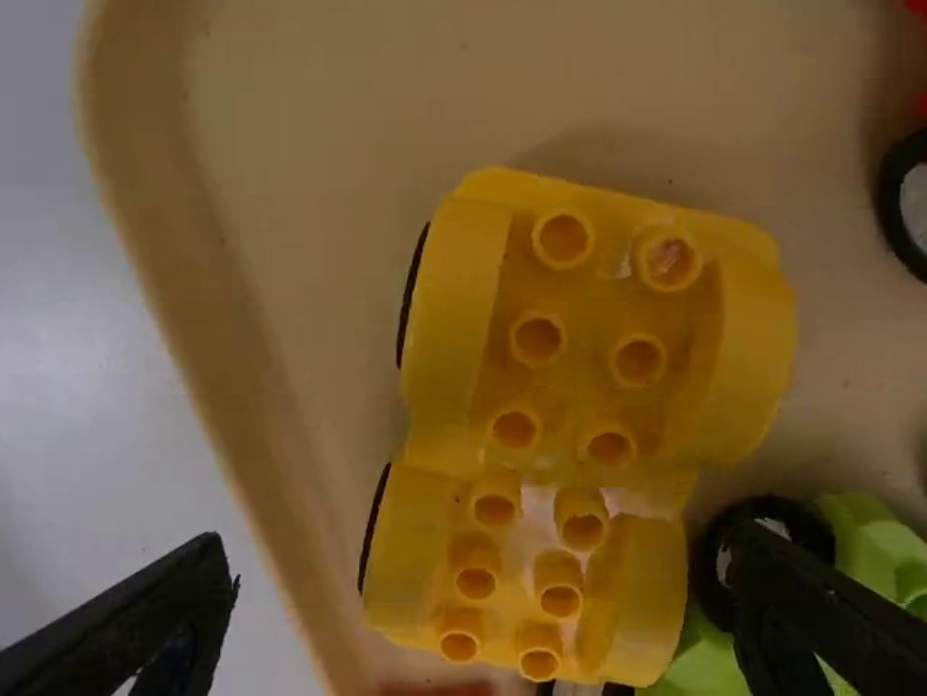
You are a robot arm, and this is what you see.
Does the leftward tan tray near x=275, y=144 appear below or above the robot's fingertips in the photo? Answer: Above.
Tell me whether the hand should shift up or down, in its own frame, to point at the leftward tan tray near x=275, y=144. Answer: Up.
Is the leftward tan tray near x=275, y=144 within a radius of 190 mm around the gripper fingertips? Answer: Yes.
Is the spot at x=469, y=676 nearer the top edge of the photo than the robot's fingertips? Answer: No.
